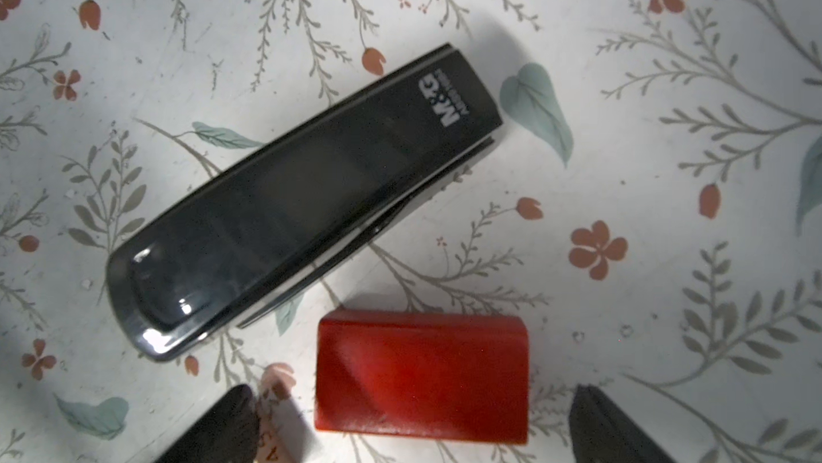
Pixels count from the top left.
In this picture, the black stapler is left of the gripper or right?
left
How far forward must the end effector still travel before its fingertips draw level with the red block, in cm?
1.1 cm
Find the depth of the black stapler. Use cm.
8.7 cm
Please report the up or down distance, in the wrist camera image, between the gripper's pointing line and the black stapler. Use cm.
up: 4.5 cm
